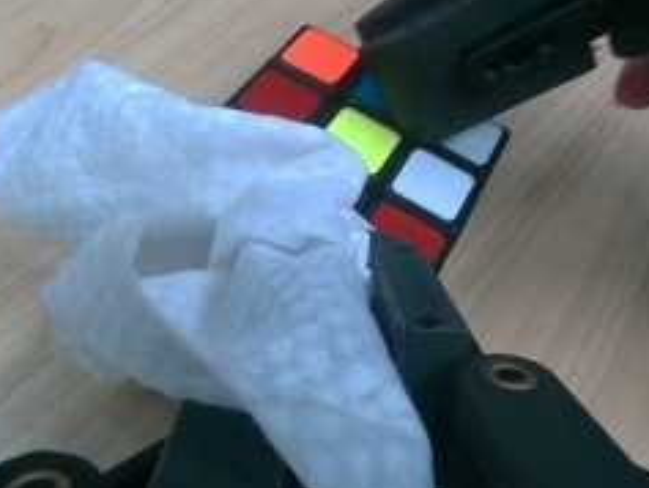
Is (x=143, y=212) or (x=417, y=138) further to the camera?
(x=417, y=138)

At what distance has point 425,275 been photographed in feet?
0.276

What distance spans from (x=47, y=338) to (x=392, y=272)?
101 millimetres

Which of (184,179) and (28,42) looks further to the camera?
(28,42)

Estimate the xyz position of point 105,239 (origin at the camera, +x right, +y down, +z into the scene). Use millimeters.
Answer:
(-31, -1, 82)

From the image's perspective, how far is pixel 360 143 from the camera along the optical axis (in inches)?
4.89

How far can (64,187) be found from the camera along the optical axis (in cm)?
8.9

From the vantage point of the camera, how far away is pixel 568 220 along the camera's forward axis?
205 mm

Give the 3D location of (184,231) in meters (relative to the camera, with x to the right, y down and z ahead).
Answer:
(-0.020, -0.002, 0.084)

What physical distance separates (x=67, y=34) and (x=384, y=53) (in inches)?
5.36

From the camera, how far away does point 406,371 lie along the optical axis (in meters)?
0.073

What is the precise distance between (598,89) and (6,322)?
0.234 metres

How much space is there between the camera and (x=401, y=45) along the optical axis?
0.117 meters

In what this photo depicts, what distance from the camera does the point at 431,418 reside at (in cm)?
7.4

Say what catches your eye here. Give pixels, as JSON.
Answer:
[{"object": "crumpled white wipe", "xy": [212, 264]}]

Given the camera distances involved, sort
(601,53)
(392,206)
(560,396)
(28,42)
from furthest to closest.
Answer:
1. (601,53)
2. (28,42)
3. (392,206)
4. (560,396)

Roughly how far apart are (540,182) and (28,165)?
0.566 ft

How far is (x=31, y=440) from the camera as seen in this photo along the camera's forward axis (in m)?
0.130
